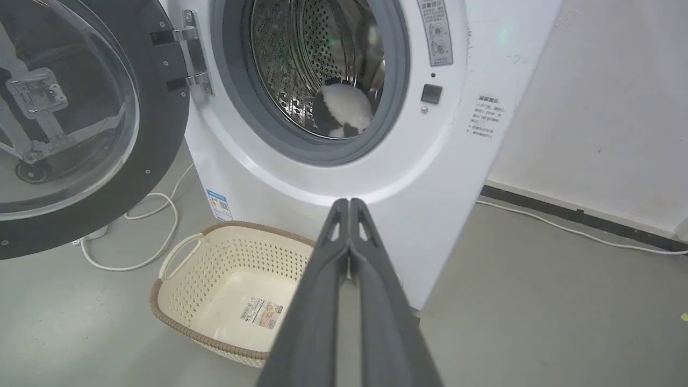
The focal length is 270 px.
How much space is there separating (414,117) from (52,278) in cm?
93.3

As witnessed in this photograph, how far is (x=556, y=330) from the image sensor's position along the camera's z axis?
573mm

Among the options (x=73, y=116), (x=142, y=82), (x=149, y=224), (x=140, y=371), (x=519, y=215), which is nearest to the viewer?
(x=73, y=116)

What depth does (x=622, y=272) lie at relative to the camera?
2.254 feet

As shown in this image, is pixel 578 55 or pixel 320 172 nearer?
pixel 320 172

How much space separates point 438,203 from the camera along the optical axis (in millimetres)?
394

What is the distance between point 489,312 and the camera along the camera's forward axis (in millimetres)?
607

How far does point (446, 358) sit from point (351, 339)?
20.0cm

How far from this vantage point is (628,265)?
70.3 centimetres

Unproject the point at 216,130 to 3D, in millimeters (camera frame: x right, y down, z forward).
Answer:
(-261, -126, 547)

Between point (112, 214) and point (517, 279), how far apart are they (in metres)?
0.904

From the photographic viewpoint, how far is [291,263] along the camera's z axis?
0.613 m

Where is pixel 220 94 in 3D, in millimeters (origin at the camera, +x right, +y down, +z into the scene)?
(-231, -184, 501)

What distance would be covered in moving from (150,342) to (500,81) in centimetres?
75.6

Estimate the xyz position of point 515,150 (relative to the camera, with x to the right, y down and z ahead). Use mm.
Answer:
(536, -126, 801)

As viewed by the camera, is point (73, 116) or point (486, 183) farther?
point (486, 183)

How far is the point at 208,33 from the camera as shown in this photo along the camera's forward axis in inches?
17.08

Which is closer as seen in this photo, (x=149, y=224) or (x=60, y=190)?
(x=60, y=190)

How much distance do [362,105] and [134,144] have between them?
1.525ft

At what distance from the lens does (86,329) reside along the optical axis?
21.32 inches

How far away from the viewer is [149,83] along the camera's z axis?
1.355 ft

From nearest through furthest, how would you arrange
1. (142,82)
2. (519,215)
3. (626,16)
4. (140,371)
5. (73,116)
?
(73,116) < (142,82) < (140,371) < (626,16) < (519,215)

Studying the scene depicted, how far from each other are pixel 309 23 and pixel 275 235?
0.569 meters
